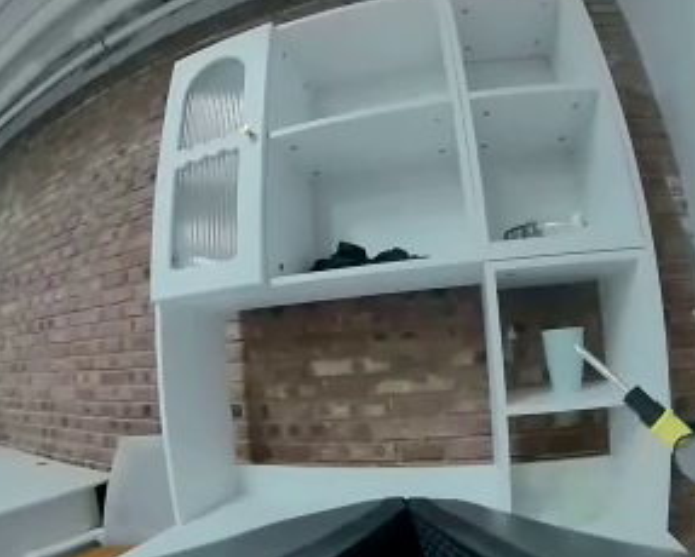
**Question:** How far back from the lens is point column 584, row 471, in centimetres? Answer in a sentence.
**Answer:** Point column 584, row 471 has a depth from the camera of 62 cm.

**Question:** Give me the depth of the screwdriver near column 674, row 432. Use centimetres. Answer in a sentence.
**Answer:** The range from the camera to the screwdriver near column 674, row 432 is 14 cm.

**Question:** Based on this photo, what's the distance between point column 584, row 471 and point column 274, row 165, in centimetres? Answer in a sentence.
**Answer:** As the crow flies, point column 584, row 471 to point column 274, row 165 is 96 cm.

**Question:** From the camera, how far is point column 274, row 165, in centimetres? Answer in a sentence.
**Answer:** In this image, the depth of point column 274, row 165 is roughly 80 cm.

